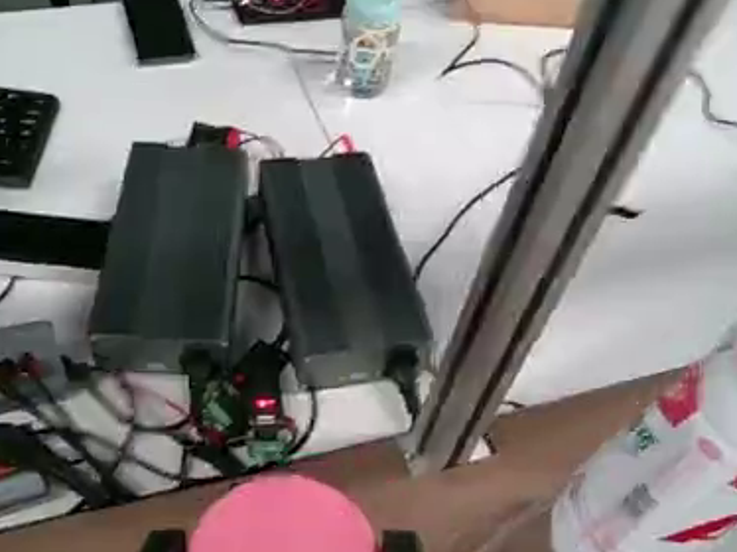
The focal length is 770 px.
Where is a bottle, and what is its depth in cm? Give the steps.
Pixel: (649, 505)
Edges: (617, 437), (711, 545)
Size in pixels = sqrt((711 - 617)**2 + (545 - 437)**2) = 143 px
Physical size ~ 7.0 cm
Distance = focal length * physical size / size in pixels = 770 * 7.0 / 143 = 37.7 cm
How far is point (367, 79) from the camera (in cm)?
93.3
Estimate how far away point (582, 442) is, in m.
0.679
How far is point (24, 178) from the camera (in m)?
0.798
